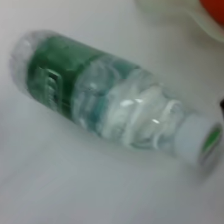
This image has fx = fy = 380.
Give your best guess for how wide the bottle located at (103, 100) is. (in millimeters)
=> Roughly 57 millimeters
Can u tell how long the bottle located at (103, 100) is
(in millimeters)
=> Roughly 179 millimeters
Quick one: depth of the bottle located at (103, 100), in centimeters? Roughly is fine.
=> Roughly 26 centimeters
